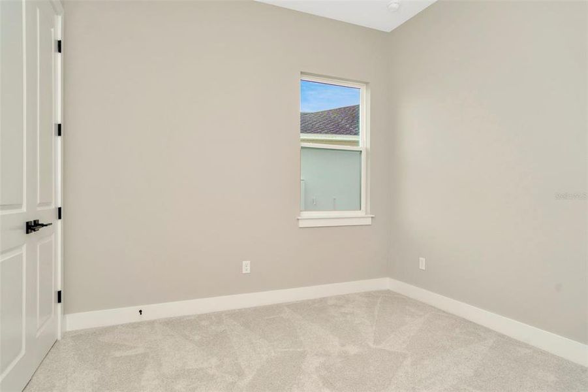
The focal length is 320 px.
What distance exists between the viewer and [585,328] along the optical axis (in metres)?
2.10

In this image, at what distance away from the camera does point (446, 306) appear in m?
3.07

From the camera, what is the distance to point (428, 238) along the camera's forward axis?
3316mm

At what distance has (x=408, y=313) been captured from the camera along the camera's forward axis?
119 inches

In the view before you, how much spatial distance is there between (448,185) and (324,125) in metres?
1.42

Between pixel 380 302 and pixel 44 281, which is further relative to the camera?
pixel 380 302

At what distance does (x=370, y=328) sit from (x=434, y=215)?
1.33 meters

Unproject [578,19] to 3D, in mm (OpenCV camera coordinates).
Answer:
(1873, -1162, 2137)

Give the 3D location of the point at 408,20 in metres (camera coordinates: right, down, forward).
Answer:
(1.25, -1.92, 3.55)

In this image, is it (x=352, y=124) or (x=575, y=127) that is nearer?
(x=575, y=127)

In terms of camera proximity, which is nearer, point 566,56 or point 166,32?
point 566,56

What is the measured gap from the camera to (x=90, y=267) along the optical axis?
2.68 m

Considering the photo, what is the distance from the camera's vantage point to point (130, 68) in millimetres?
2775

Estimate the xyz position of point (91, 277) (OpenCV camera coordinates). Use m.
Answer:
(-1.67, 0.67, 2.68)

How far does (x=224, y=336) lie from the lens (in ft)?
8.16

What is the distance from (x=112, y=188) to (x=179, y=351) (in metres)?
1.44

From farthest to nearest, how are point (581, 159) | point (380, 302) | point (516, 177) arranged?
point (380, 302) > point (516, 177) > point (581, 159)

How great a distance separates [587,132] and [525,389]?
1641mm

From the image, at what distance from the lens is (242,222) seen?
3.17 meters

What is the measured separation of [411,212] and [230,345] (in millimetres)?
2292

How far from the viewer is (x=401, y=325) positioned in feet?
8.97

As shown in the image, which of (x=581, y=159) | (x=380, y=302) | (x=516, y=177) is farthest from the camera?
(x=380, y=302)

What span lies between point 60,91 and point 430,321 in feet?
11.6
